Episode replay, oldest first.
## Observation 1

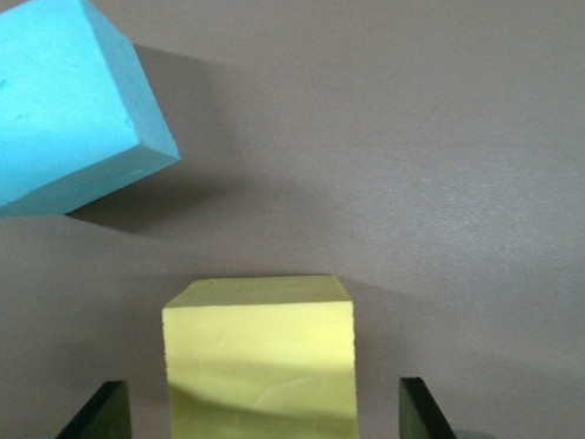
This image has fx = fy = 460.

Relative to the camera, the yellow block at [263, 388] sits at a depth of 152 millimetres.
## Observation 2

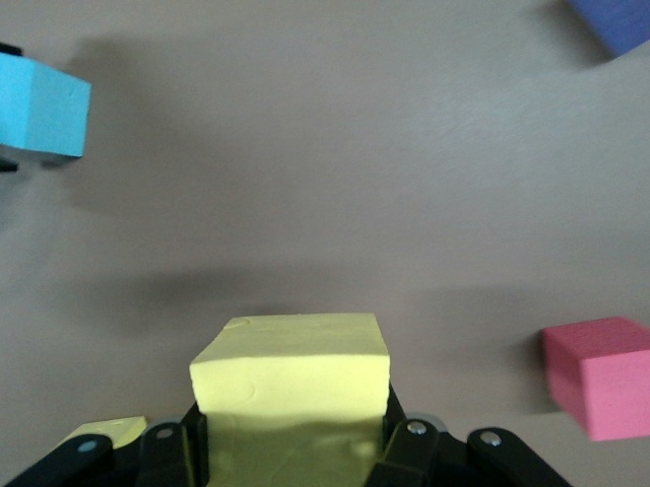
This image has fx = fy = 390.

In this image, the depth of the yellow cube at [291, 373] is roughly 121 millimetres.
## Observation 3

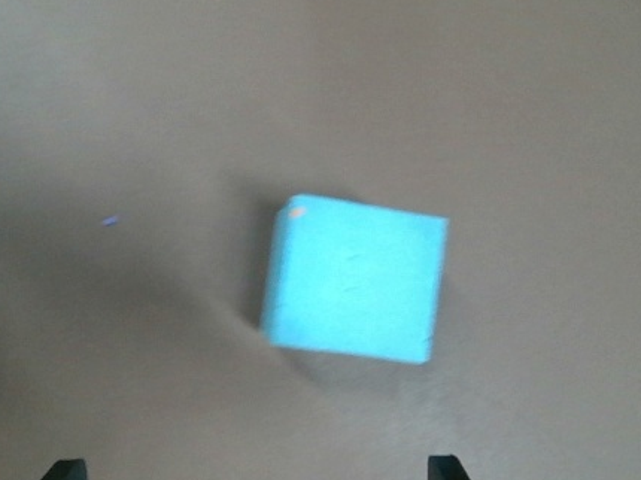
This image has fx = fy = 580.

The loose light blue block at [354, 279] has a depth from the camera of 226 millimetres.
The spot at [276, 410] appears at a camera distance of 272 millimetres.
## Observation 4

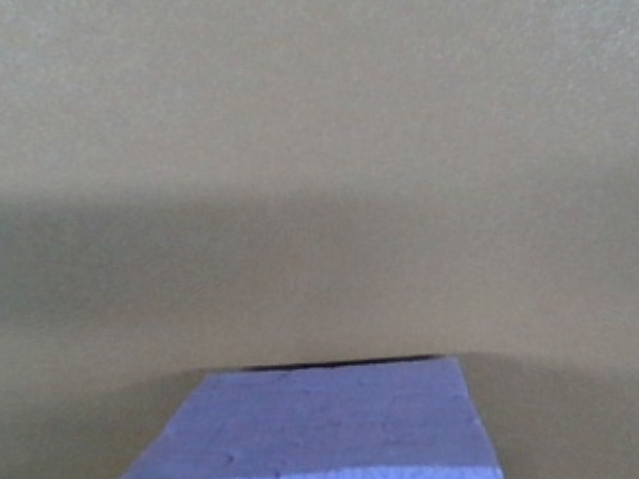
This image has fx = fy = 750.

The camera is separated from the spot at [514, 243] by 176 millimetres.
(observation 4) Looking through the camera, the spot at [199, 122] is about 180 millimetres away.
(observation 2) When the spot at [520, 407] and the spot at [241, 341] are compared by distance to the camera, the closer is the spot at [241, 341].
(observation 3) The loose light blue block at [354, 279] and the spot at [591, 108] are 179 millimetres apart.
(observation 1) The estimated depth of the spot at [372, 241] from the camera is 210 millimetres.
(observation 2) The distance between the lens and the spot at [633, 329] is 279 millimetres.
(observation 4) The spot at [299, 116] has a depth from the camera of 177 millimetres.
